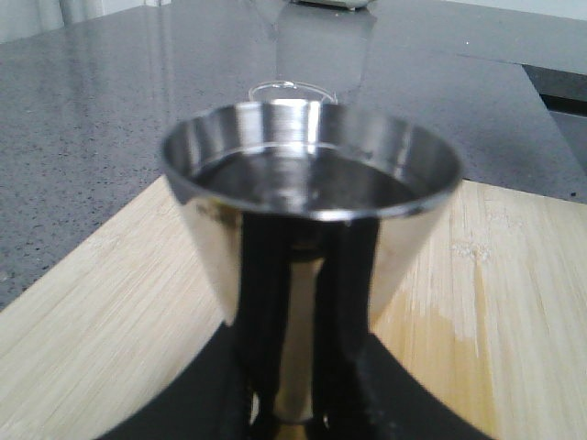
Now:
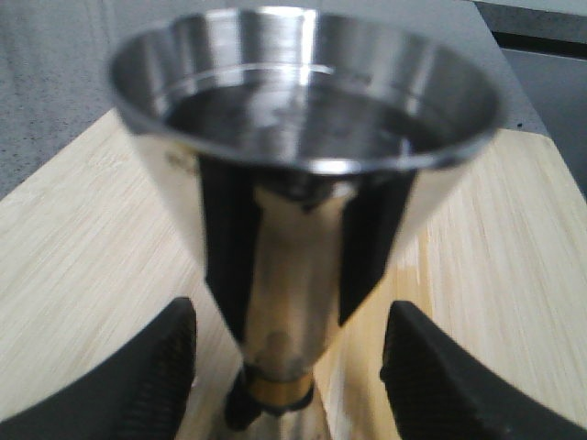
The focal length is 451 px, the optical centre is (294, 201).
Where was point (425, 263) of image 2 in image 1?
[483, 335]
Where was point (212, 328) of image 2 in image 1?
hidden
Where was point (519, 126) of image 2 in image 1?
[572, 195]
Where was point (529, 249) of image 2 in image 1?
out of view
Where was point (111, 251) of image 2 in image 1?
[180, 300]
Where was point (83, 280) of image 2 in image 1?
[155, 327]
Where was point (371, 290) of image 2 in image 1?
moved
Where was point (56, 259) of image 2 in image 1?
[130, 304]
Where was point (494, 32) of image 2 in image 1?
[544, 95]
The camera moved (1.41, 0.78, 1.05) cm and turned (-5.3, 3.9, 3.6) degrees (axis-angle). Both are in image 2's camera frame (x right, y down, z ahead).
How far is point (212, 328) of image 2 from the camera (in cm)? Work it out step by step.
Same point in image 1: hidden, so can't triangulate
Estimated depth ≈ 16.2 cm
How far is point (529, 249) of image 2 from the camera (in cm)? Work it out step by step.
Same point in image 1: out of view, so can't triangulate
Estimated depth ≈ 20.8 cm
